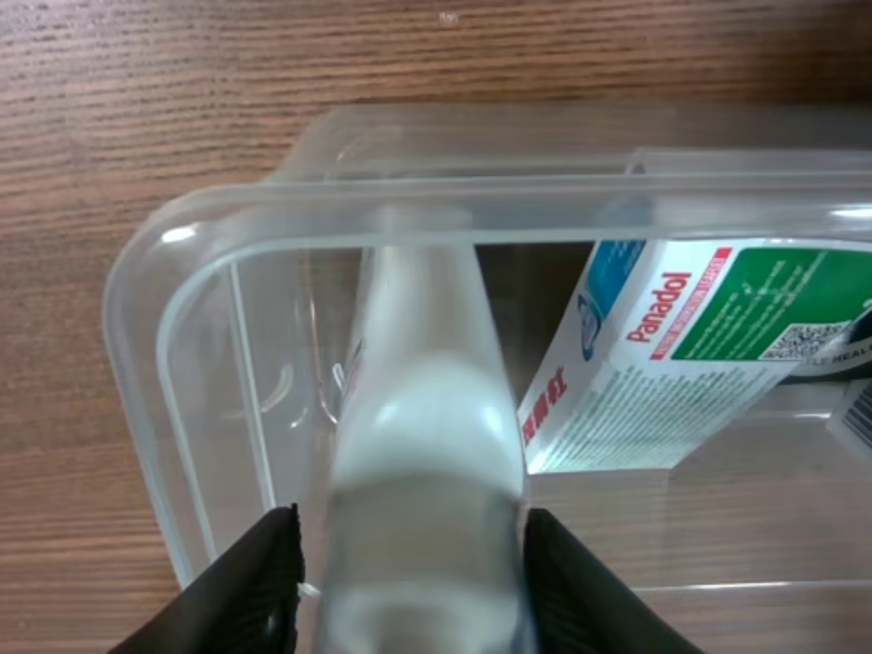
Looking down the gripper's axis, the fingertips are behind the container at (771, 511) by 12.2 centimetres.
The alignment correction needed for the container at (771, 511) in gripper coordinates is 15.4 centimetres right and 11.0 centimetres down.
